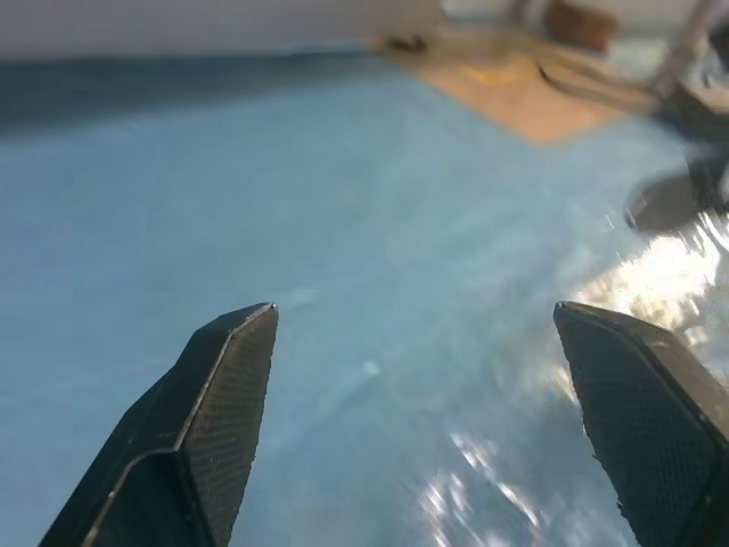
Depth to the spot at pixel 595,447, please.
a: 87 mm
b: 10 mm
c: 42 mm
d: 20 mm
a
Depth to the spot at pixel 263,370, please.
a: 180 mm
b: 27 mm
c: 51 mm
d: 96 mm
d
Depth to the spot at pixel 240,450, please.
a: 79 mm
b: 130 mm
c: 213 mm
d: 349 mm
a
